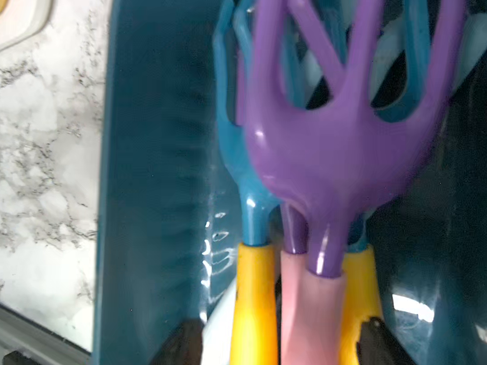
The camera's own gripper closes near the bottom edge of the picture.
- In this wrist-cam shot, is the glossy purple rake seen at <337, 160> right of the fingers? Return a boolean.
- True
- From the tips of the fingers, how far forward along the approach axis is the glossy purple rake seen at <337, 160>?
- 1.0 inches.
